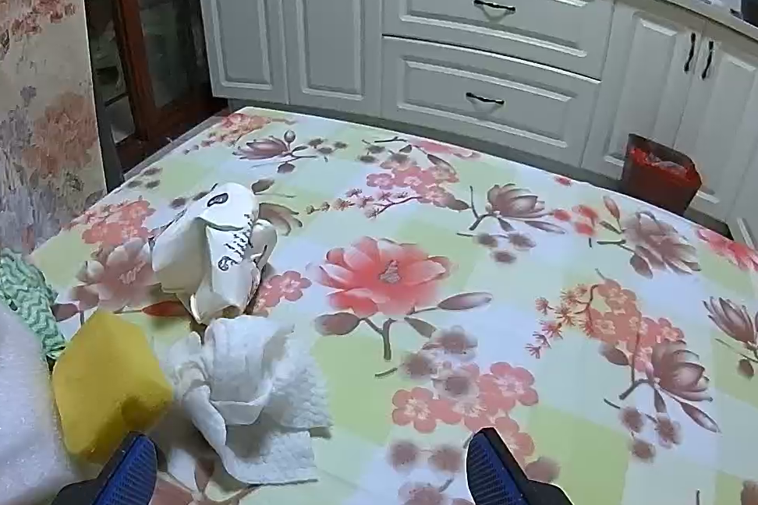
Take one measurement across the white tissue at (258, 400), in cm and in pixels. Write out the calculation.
Physical size ≈ 7.8 cm
Endpoints: (207, 327), (314, 479)
Size in pixels = sqrt((314 - 207)^2 + (479 - 327)^2) = 186 px
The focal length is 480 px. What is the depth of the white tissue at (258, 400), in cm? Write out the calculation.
Distance = focal length * physical size / size in pixels = 480 * 7.8 / 186 = 20.1 cm
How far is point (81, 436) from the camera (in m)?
0.175
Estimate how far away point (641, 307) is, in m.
0.252
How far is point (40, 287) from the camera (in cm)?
25.0
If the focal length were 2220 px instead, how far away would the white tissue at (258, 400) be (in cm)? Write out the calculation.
Distance = focal length * physical size / size in pixels = 2220 * 7.8 / 186 = 93.1 cm
